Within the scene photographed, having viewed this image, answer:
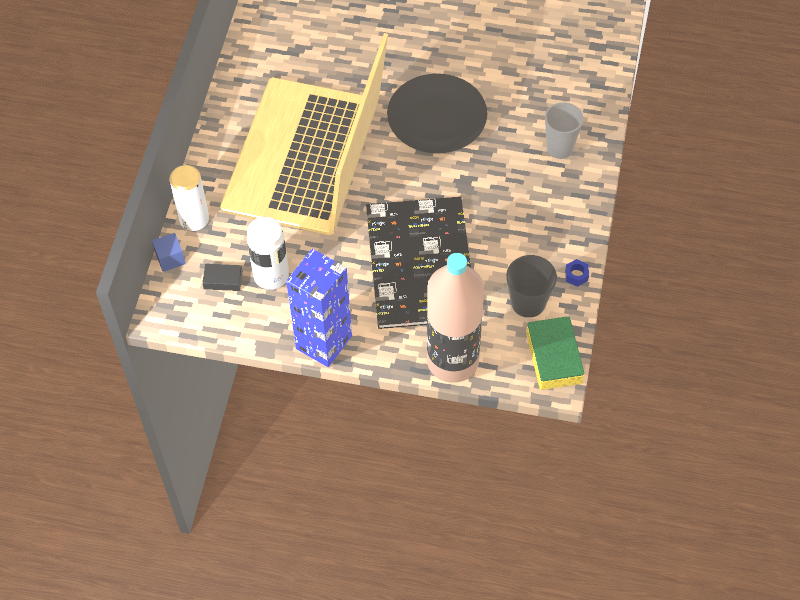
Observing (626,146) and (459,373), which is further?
(626,146)

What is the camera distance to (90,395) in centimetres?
351.0

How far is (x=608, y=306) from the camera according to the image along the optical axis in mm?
3617

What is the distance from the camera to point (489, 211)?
107.12 inches

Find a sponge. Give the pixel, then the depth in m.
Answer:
(555,353), 2.530 m

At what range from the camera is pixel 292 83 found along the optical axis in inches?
112.56

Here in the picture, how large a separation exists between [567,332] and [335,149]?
56.5 centimetres

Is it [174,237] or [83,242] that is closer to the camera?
[174,237]

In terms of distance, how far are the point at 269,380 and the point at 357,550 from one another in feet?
1.533

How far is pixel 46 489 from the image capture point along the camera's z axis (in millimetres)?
3391

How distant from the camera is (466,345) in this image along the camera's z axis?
2444mm

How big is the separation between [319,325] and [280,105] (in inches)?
22.19

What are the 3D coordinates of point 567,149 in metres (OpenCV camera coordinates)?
(0.302, -0.272, 2.751)

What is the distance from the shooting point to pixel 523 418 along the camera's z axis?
3.469 metres

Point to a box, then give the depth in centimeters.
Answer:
(320,307), 239.3 centimeters

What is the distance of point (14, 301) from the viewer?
3.641 metres

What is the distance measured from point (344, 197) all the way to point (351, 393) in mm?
891

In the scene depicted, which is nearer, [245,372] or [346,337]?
[346,337]

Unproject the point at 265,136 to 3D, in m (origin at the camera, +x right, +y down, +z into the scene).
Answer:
(-0.247, -0.300, 2.796)
